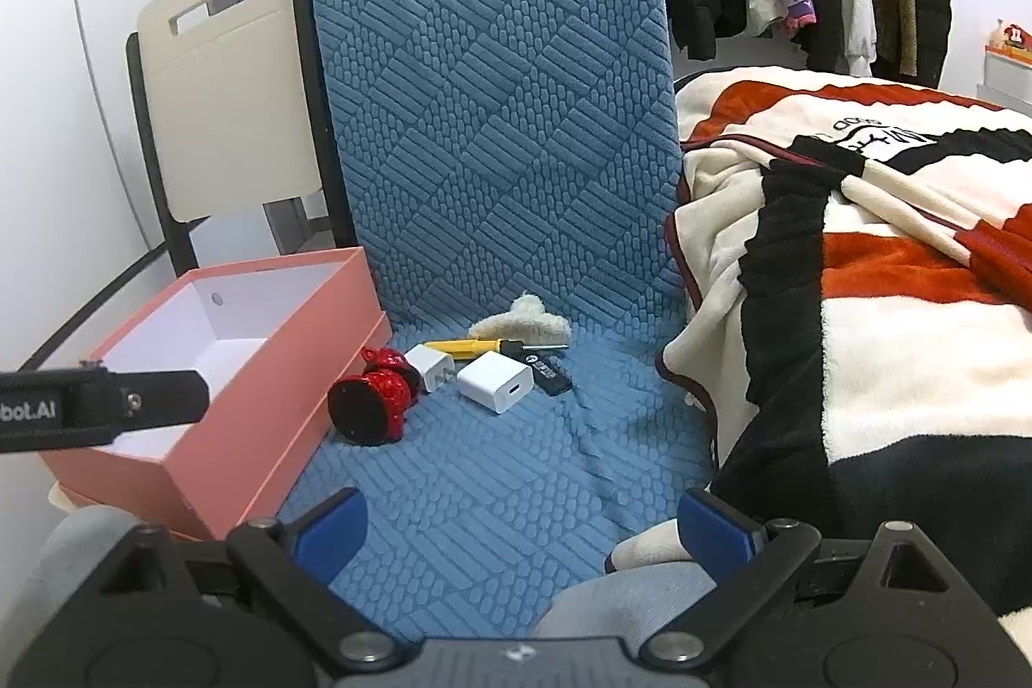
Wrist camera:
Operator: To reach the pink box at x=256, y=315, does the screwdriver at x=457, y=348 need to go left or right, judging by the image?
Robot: Left.
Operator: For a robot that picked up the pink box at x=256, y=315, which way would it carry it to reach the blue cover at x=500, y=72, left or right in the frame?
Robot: Right.
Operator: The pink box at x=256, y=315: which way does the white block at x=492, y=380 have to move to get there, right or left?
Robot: Left.
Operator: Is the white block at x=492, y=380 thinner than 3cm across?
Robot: No.
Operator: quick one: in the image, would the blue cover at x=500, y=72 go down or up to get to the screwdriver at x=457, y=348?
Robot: Down.
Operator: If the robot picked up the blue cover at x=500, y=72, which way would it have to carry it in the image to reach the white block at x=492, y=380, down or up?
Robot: Down.
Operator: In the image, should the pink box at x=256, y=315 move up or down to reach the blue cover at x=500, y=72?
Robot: Up.
